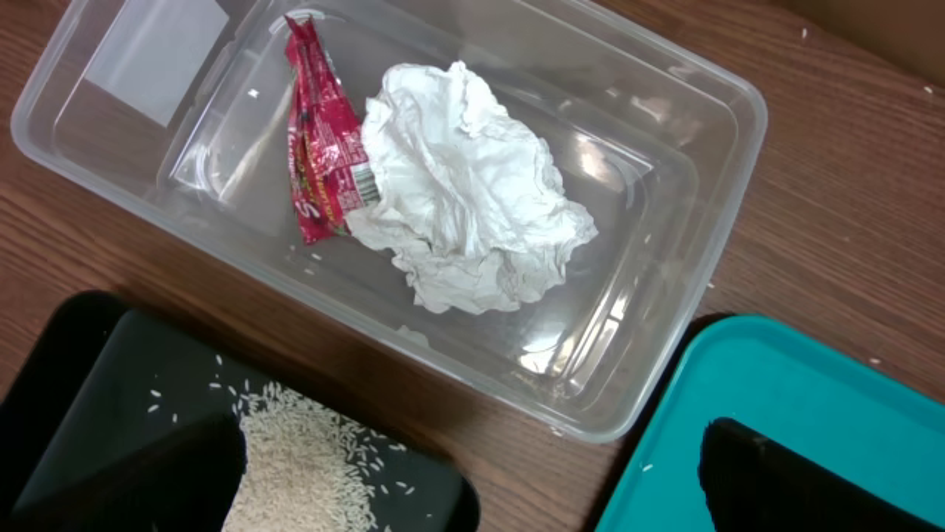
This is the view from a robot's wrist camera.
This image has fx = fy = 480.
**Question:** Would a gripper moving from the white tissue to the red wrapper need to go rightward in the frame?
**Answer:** No

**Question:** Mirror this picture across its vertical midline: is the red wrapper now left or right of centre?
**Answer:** Right

